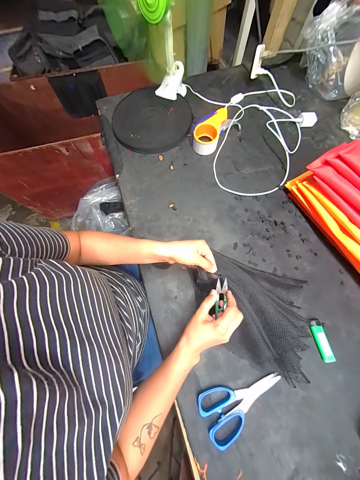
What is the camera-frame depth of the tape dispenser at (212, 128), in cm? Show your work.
Edges: (221, 107), (202, 155)
Physical size across the line of sight ~ 16.9 cm
Size in the image = sqrt((221 - 202)**2 + (155 - 107)**2) = 52 px
Focal length ~ 150 px
Distance from the camera = focal length * physical size / size in the image = 150 * 16.9 / 52 = 48.8 cm
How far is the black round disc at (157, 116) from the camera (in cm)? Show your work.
Edges: (111, 119), (192, 119)
Physical size across the line of sight ~ 28.9 cm
Size in the image = 192 - 111 = 81 px
Distance from the camera = focal length * physical size / size in the image = 150 * 28.9 / 81 = 53.5 cm
